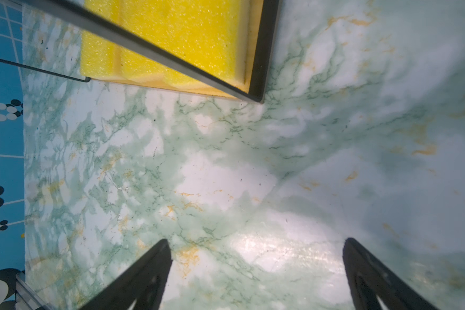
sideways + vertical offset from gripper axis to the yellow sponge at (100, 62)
left 17.2 centimeters; up 7.8 centimeters

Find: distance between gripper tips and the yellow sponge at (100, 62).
24.4 centimeters

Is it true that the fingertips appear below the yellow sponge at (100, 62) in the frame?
yes

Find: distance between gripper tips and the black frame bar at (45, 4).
10.8 centimeters

